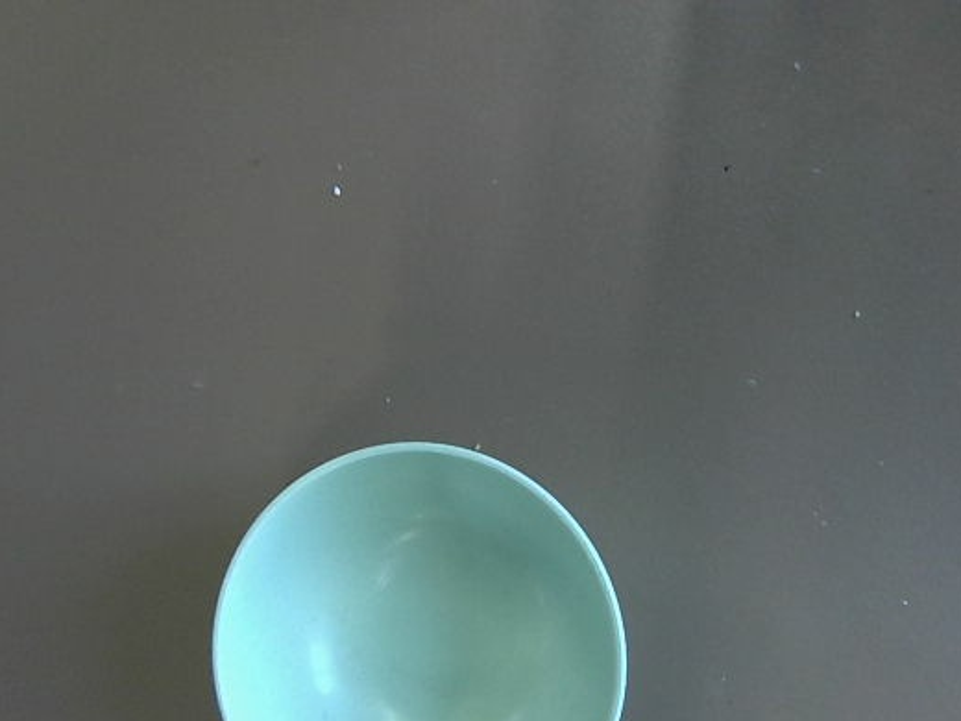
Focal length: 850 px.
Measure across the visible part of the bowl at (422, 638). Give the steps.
True size ≈ 13.4 cm
Edge pixels: (214, 676), (623, 638)
Size in pixels = √((623 − 214)² + (676 − 638)²) = 411 px
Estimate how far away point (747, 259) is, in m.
0.31
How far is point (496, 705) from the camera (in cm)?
31.7
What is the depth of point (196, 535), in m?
0.35
